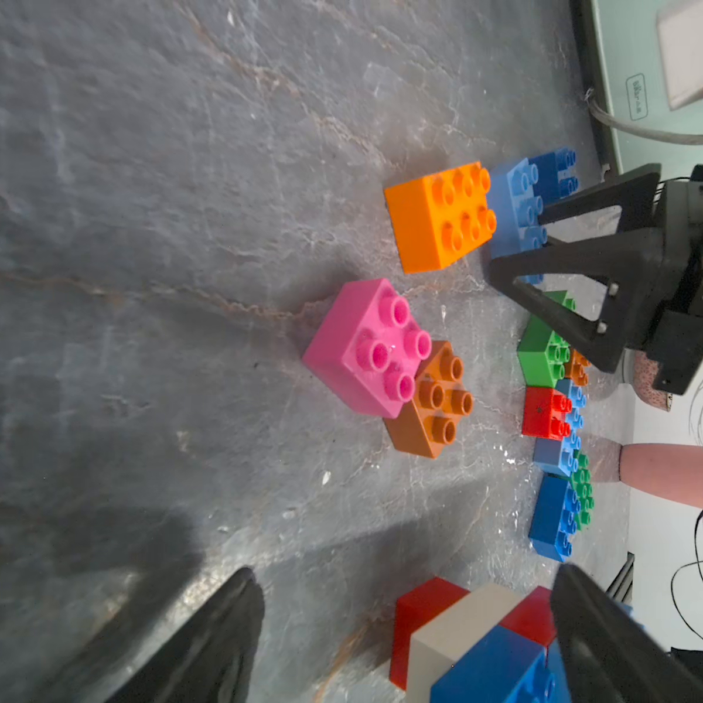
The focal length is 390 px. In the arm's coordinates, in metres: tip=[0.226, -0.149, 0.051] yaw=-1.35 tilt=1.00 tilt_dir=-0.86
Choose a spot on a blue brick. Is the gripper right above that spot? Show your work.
Blue brick: pixel (500, 672)
Going straight down, the gripper lands at: (290, 525)
Error right in the image ≈ 0.039 m
Error up in the image ≈ -0.046 m
Image right, in the arm's axes = (cos(yaw), sin(yaw)) = (cos(-1.35), sin(-1.35)) = (0.219, -0.976)
Image up, in the arm's axes = (-sin(yaw), cos(yaw)) = (0.976, 0.219)
Move = error right × image right + error up × image up = 0.039 × (0.219, -0.976) + (-0.046) × (0.976, 0.219) = (-0.036, -0.048) m
Target = tip + move = (0.226, -0.149) + (-0.036, -0.048) = (0.190, -0.197) m
Distance to move = √((-0.036)² + (-0.048)²) = 0.060 m
Lined up (within 0.02 m)? 0.060 ≥ 0.02, so no
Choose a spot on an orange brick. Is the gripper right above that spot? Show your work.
Orange brick: pixel (442, 218)
Going straight down, the gripper lands at: (290, 525)
Error right in the image ≈ 0.058 m
Error up in the image ≈ 0.097 m
Image right, in the arm's axes = (cos(yaw), sin(yaw)) = (cos(-1.35), sin(-1.35)) = (0.219, -0.976)
Image up, in the arm's axes = (-sin(yaw), cos(yaw)) = (0.976, 0.219)
Move = error right × image right + error up × image up = 0.058 × (0.219, -0.976) + 0.097 × (0.976, 0.219) = (0.107, -0.035) m
Target = tip + move = (0.226, -0.149) + (0.107, -0.035) = (0.333, -0.184) m
Distance to move = √(0.107² + (-0.035)²) = 0.113 m
Lined up (within 0.02 m)? 0.113 ≥ 0.02, so no
